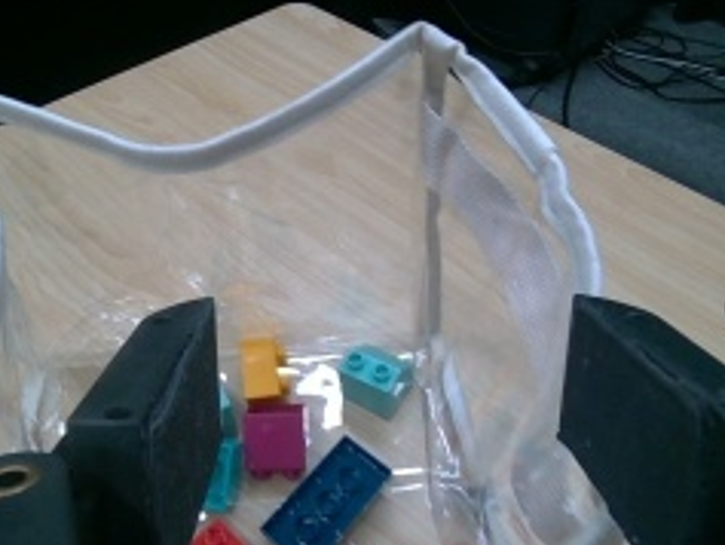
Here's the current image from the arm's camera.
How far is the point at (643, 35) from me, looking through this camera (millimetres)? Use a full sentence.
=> The distance between the lens and the point at (643, 35) is 2005 mm.
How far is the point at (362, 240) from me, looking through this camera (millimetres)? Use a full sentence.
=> The distance between the lens and the point at (362, 240) is 465 mm.
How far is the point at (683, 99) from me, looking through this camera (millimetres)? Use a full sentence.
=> The distance between the lens and the point at (683, 99) is 1786 mm.
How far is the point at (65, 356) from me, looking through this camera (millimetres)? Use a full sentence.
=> The distance between the lens and the point at (65, 356) is 392 mm.
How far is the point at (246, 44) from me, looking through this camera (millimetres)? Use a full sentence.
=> The distance between the lens and the point at (246, 44) is 656 mm.
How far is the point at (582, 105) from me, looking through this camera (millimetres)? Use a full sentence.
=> The distance between the lens and the point at (582, 105) is 1758 mm.
